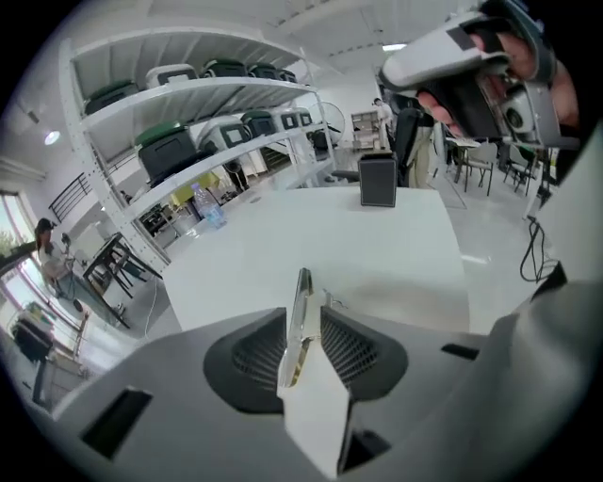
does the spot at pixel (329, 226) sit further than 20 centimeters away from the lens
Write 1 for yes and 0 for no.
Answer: 1
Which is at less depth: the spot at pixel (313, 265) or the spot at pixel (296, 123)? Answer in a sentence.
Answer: The spot at pixel (313, 265) is closer.
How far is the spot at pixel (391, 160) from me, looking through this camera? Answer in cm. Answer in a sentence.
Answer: That's 24.7 centimeters.
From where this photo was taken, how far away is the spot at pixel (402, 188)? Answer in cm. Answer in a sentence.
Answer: The depth is 36.7 centimeters.
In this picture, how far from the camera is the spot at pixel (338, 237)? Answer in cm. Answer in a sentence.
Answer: That's 29.4 centimeters.
